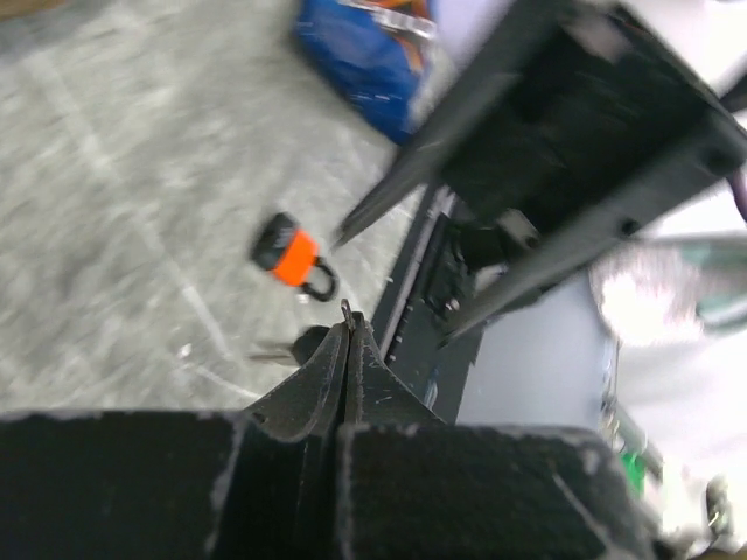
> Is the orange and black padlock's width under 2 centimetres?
No
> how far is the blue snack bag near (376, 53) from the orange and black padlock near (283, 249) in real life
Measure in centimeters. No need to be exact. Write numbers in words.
Twenty-two centimetres
